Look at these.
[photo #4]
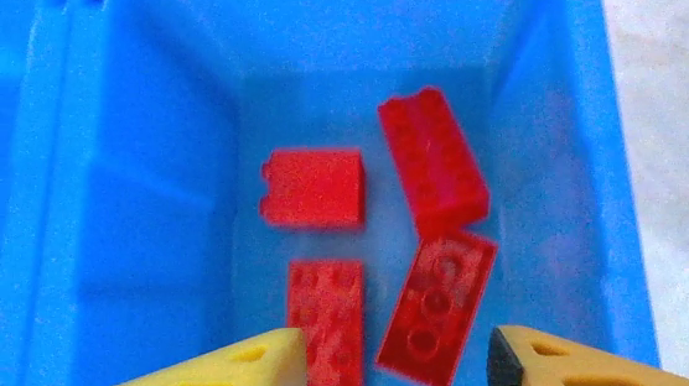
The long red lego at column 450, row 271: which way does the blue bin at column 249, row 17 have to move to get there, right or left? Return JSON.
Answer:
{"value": "right"}
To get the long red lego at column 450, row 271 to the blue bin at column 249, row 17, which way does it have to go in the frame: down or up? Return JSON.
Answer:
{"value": "up"}
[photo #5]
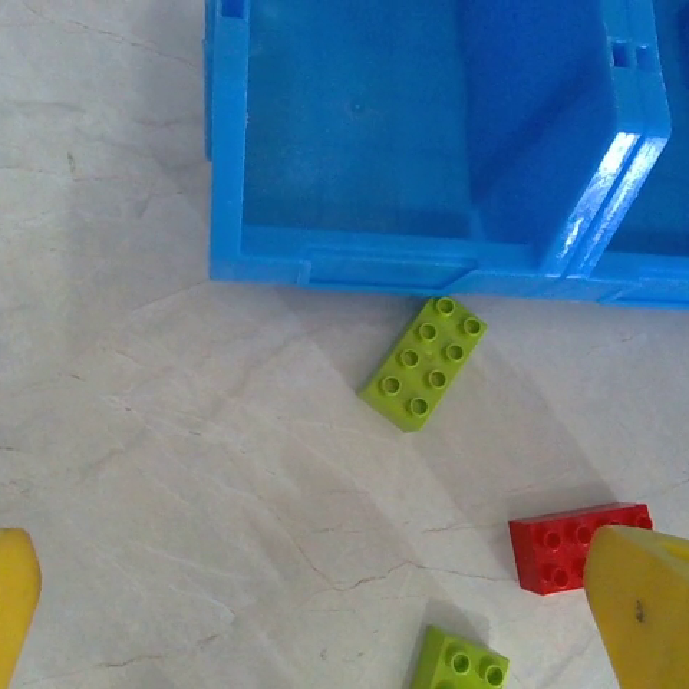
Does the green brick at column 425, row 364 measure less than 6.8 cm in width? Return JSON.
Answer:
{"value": true}
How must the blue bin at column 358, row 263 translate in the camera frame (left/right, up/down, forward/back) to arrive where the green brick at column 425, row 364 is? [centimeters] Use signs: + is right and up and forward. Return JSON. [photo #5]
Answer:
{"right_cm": 3.5, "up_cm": -4.2, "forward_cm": 3.2}
